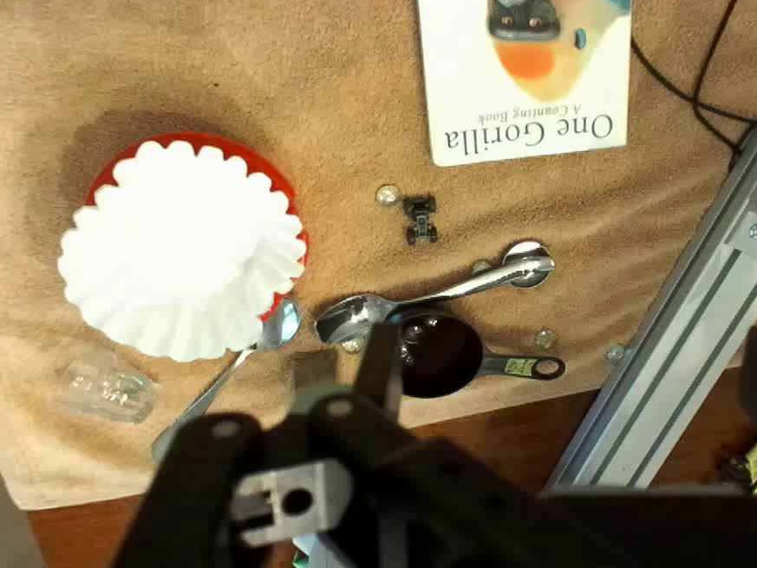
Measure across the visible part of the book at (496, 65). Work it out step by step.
True size ≈ 16.0 cm
Opposite edges: (423, 65), (629, 65)
Size in pixels = 629 − 423 = 206 px
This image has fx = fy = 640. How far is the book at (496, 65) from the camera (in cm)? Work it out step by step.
Distance = focal length × true size ÷ size in pixels = 640 × 16.0 ÷ 206 = 49.7 cm
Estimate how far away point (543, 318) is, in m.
0.58
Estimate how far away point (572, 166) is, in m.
0.53
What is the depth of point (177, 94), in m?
0.45
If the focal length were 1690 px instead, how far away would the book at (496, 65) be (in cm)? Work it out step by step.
Distance = focal length × true size ÷ size in pixels = 1690 × 16.0 ÷ 206 = 131.3 cm
